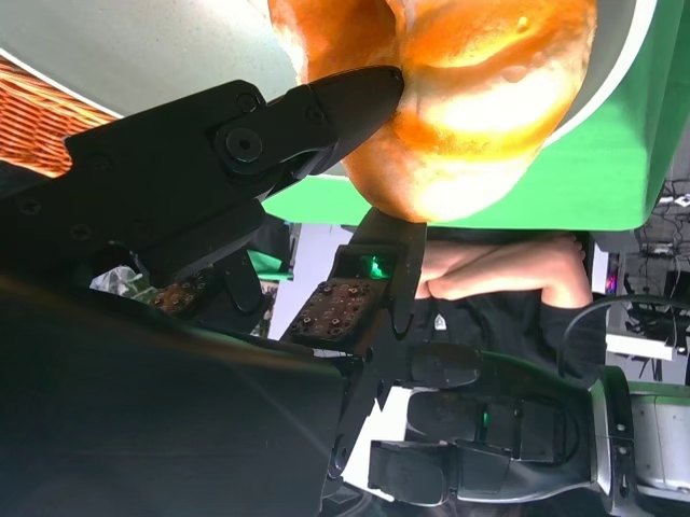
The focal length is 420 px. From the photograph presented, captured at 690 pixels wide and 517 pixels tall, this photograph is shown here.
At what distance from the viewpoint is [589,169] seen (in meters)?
0.381

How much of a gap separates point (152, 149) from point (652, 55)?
31.8 cm

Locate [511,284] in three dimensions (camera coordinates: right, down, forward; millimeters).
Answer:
(296, 50, 771)

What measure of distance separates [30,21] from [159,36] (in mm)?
48

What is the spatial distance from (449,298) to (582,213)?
43.3cm

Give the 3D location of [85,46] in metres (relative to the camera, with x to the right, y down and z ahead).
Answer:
(-0.109, -0.086, 0.169)

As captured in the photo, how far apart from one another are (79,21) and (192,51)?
0.047m

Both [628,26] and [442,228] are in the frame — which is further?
[442,228]

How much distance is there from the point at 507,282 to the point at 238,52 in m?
0.677

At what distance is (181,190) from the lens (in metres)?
0.074

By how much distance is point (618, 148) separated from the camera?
336 mm

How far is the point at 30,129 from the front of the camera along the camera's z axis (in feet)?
1.128

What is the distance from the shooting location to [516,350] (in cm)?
81.1

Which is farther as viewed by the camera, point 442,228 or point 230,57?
point 442,228

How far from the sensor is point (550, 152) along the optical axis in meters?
0.369

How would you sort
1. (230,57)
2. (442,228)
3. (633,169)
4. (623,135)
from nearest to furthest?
(230,57) → (623,135) → (633,169) → (442,228)

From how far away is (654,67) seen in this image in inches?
11.01

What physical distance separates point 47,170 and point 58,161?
12 mm

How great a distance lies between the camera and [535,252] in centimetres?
74.1

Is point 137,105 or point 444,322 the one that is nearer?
point 137,105

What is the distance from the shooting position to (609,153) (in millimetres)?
347

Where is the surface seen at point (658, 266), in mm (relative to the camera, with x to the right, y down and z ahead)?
(1736, 50, 2338)

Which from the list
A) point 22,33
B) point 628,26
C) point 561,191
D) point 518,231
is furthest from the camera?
point 518,231
